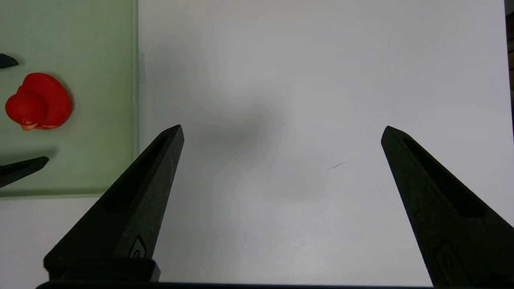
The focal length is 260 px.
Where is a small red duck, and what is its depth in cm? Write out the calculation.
Location: (38, 100)
Edge pixels: (22, 128), (59, 82)
Size in pixels = sqrt((59 - 22)^2 + (128 - 82)^2) = 59 px
True size: about 5.0 cm
Distance = focal length * true size / size in pixels = 260 * 5.0 / 59 = 22.0 cm
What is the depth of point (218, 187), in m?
0.26
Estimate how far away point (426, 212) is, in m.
0.08
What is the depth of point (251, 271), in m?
0.26
